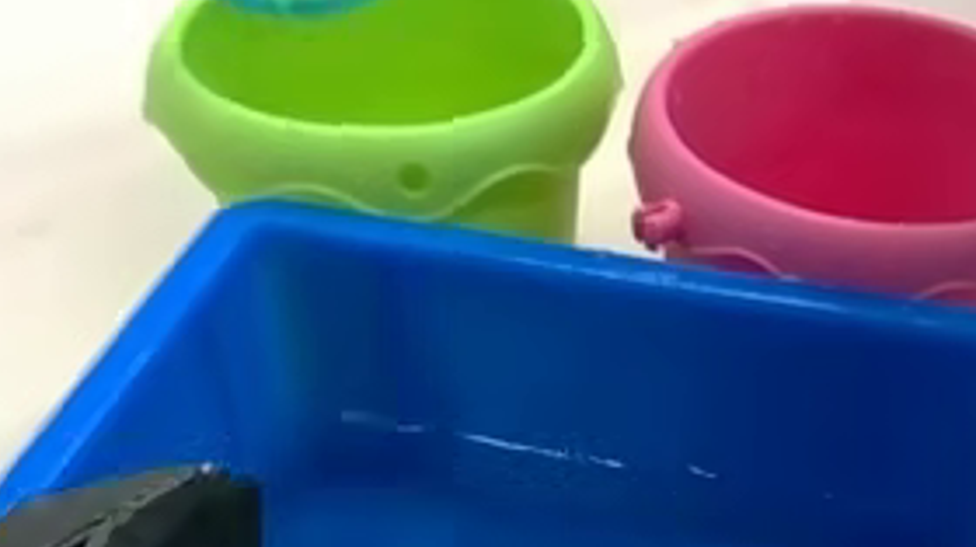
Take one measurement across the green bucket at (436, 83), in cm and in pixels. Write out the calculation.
Real span ≈ 10.2 cm
Edge pixels: (154, 50), (611, 104)
Span in the image = √((611 − 154)² + (104 − 50)²) = 460 px
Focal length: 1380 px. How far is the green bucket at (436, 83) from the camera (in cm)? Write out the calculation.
Distance from the camera = focal length × real span ÷ span in the image = 1380 × 10.2 ÷ 460 = 30.6 cm
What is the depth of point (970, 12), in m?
0.388
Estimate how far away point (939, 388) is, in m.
0.264
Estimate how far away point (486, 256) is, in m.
0.274
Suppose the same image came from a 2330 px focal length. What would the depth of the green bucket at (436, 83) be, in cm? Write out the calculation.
Distance from the camera = focal length × real span ÷ span in the image = 2330 × 10.2 ÷ 460 = 51.7 cm
